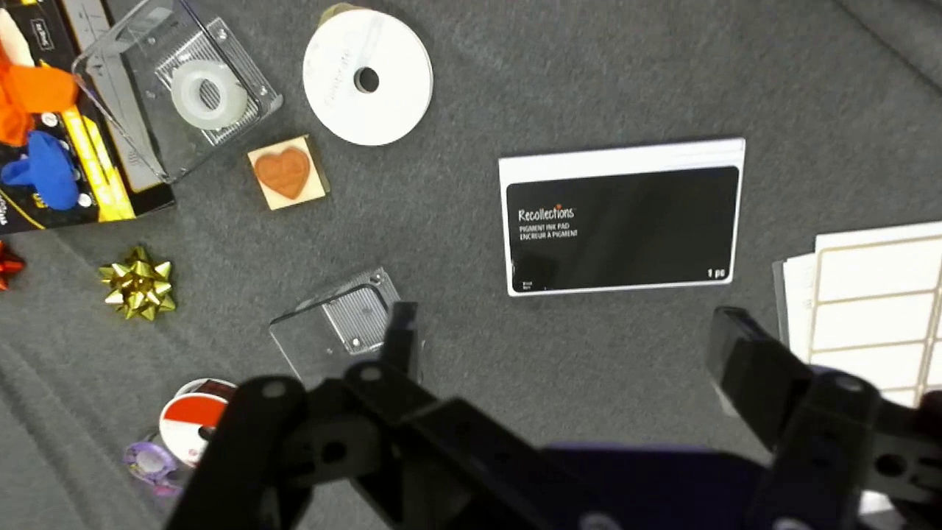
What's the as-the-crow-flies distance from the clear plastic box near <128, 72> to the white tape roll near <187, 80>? roughly 0.062 m
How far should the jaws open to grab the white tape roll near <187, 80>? roughly 0.059 m
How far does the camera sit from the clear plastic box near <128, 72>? roughly 0.444 m
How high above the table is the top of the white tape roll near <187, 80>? roughly 0.026 m
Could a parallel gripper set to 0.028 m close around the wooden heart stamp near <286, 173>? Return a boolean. false
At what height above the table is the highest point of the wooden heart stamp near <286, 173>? roughly 0.025 m
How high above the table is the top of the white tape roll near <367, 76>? roughly 0.023 m
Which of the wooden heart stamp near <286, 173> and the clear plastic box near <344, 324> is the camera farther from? the clear plastic box
